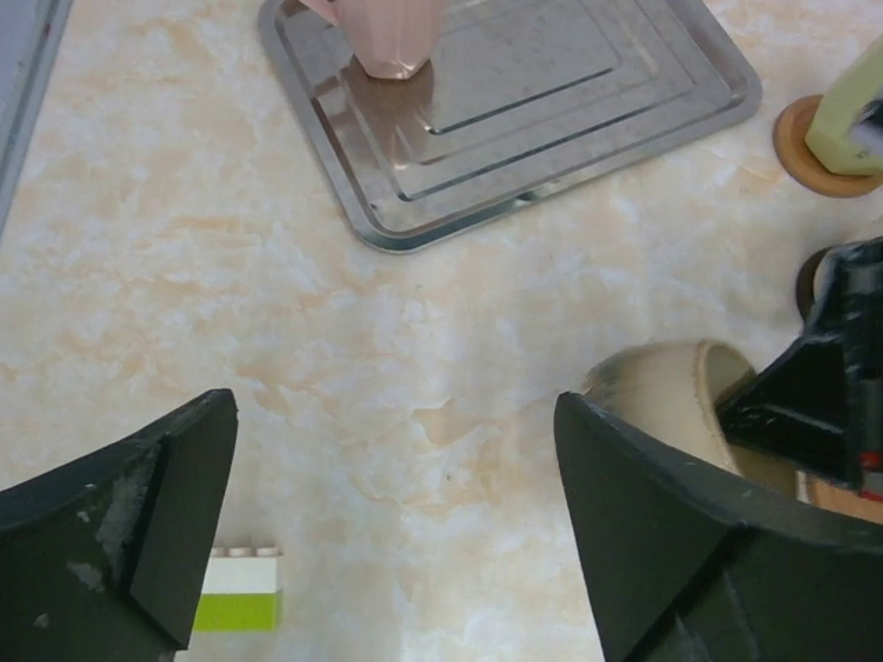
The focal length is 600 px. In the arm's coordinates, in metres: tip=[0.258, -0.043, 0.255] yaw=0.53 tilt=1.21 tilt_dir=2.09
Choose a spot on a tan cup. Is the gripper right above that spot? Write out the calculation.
Tan cup: at (391, 28)
Spot straight below the gripper: (384, 491)
Gap right in the image ≈ 0.001 m
Gap up in the image ≈ 0.305 m
Image right, in the arm's axes = (cos(yaw), sin(yaw)) = (cos(0.53), sin(0.53)) = (0.863, 0.506)
Image up, in the arm's axes = (-sin(yaw), cos(yaw)) = (-0.506, 0.863)
Move = gap right × image right + gap up × image up = 0.001 × (0.863, 0.506) + 0.305 × (-0.506, 0.863) = (-0.153, 0.264) m
New position = tip + move = (0.258, -0.043) + (-0.153, 0.264) = (0.105, 0.221) m
Distance to move = √((-0.153)² + 0.264²) = 0.305 m
Lined up (within 0.02 m)? 0.305 ≥ 0.02, so no
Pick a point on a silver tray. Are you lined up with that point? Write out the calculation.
Silver tray: at (564, 88)
Spot straight below the gripper: (384, 491)
Gap right in the image ≈ 0.143 m
Gap up in the image ≈ 0.313 m
Image right, in the arm's axes = (cos(yaw), sin(yaw)) = (cos(0.53), sin(0.53)) = (0.863, 0.506)
Image up, in the arm's axes = (-sin(yaw), cos(yaw)) = (-0.506, 0.863)
Move = gap right × image right + gap up × image up = 0.143 × (0.863, 0.506) + 0.313 × (-0.506, 0.863) = (-0.035, 0.342) m
New position = tip + move = (0.258, -0.043) + (-0.035, 0.342) = (0.223, 0.299) m
Distance to move = √((-0.035)² + 0.342²) = 0.344 m
Lined up (within 0.02 m)? 0.344 ≥ 0.02, so no
